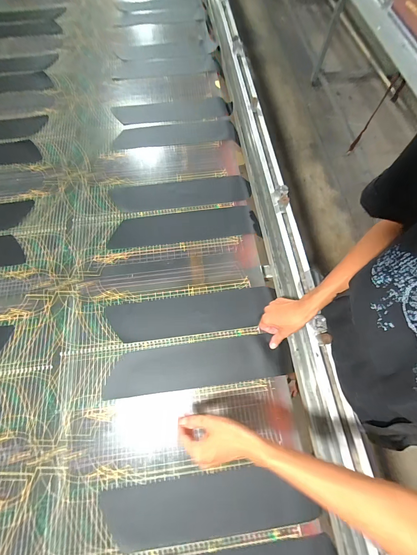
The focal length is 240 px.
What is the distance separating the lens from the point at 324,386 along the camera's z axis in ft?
1.830

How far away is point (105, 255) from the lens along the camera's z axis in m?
0.689

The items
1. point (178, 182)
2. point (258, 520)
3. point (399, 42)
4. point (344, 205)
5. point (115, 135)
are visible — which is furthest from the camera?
point (344, 205)

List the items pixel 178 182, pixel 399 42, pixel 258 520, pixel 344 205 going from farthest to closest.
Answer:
pixel 344 205
pixel 399 42
pixel 178 182
pixel 258 520

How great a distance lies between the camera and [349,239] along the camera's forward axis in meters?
1.493

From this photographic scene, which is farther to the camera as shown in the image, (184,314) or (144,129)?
(144,129)

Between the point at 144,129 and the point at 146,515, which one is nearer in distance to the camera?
the point at 146,515

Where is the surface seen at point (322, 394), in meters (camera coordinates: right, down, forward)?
(0.265, 0.273, 0.555)

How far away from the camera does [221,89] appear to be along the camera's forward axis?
96.6 cm

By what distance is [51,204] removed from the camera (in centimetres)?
75.2

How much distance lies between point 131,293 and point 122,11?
144.7 centimetres

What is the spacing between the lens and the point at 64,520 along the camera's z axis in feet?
1.566

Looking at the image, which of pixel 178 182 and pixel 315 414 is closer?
pixel 315 414

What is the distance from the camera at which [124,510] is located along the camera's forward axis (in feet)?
1.582

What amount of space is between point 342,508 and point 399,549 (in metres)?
0.055

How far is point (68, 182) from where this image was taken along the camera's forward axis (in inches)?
30.81

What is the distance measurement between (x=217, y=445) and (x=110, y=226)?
630mm

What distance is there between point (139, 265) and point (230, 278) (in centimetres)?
26.1

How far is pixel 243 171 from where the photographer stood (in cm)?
79.8

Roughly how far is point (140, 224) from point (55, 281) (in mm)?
287

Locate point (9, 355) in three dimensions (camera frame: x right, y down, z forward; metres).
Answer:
(-0.498, 0.196, 0.593)

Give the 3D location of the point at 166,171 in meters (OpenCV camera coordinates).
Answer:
(-0.143, -0.356, 0.799)

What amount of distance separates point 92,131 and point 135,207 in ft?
1.306
